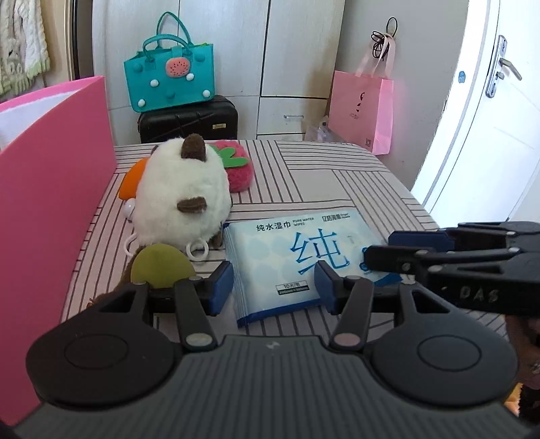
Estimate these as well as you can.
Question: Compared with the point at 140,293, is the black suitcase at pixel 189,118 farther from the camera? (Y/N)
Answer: Y

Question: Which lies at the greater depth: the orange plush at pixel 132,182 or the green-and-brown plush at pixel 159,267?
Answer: the orange plush

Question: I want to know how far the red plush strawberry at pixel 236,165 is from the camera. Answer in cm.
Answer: 22.8cm.

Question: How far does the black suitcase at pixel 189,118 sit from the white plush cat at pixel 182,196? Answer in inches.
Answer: It comes to 28.4in.

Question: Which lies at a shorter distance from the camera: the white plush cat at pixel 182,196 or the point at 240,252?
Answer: Closer: the white plush cat at pixel 182,196

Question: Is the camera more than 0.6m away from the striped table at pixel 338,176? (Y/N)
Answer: N

